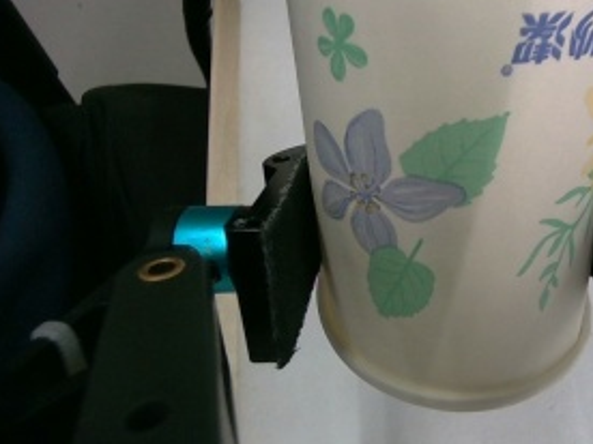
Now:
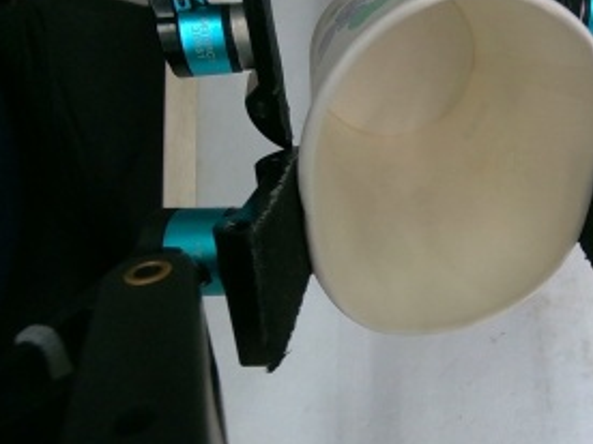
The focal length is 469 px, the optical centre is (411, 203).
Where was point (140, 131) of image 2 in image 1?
[188, 198]
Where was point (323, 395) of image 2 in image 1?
[384, 430]
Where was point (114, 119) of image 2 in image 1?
[164, 188]
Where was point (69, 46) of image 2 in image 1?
[126, 128]
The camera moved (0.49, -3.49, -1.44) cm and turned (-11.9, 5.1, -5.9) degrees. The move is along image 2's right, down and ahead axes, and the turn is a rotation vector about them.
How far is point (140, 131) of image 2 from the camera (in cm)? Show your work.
Match in image 1: (188, 198)
Lens distortion: small
Corrected for the turn = (188, 198) rotated by (11.9, -5.1, 5.9) degrees = (134, 69)
Shift in y = 69 - 131 = -62 px
Pixels from centre = 69 - 203 = -134 px
Depth = (focal length * move down - pixels from centre * move ahead) / shift = (469 * (-3.49) - (-134) * (-1.44)) / (-62) = (-1636.81 - 192.96) / (-62) = -1829.77 / (-62) = 29.5 cm
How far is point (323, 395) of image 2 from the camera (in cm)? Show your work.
Match in image 1: (384, 430)
Lens distortion: small
Corrected for the turn = (384, 430) rotated by (11.9, -5.1, 5.9) degrees = (328, 315)
Shift in y = 315 - 395 = -80 px
Pixels from centre = 315 - 203 = 112 px
Depth = (focal length * move down - pixels from centre * move ahead) / shift = (469 * (-3.49) - 112 * (-1.44)) / (-80) = (-1636.81 - (-161.28)) / (-80) = -1475.53 / (-80) = 18.4 cm
